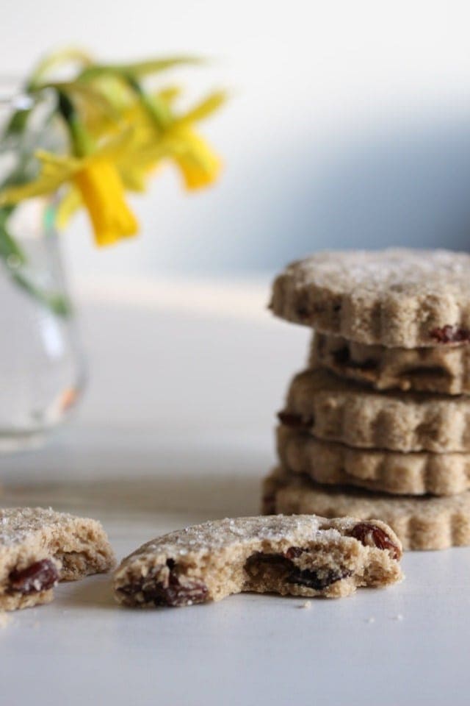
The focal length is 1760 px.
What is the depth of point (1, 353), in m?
0.485
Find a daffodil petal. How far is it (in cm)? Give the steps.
Pixel: (106, 202)
Edge pixels: (91, 162), (119, 239)
Apparent span = √((119 − 91)² + (239 − 162)²) = 82 px
Physical span ≈ 2.1 cm
Depth = focal length × physical span / apparent span = 1760 × 2.1 / 82 = 45.1 cm
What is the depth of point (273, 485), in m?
0.435
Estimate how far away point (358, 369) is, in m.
0.417
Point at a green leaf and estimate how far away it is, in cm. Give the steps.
Pixel: (138, 67)
Edge pixels: (79, 74), (204, 59)
Apparent span = √((204 − 79)² + (74 − 59)²) = 126 px
Physical span ≈ 3.3 cm
Depth = focal length × physical span / apparent span = 1760 × 3.3 / 126 = 46.1 cm
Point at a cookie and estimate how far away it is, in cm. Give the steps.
Pixel: (259, 560)
Edge pixels: (116, 573), (400, 548)
Apparent span = √((400 − 116)² + (573 − 548)²) = 285 px
Physical span ≈ 6.1 cm
Depth = focal length × physical span / apparent span = 1760 × 6.1 / 285 = 37.7 cm
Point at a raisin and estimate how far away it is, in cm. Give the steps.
Pixel: (291, 570)
Edge pixels: (245, 562), (350, 575)
Apparent span = √((350 − 245)² + (575 − 562)²) = 106 px
Physical span ≈ 2.3 cm
Depth = focal length × physical span / apparent span = 1760 × 2.3 / 106 = 38.2 cm
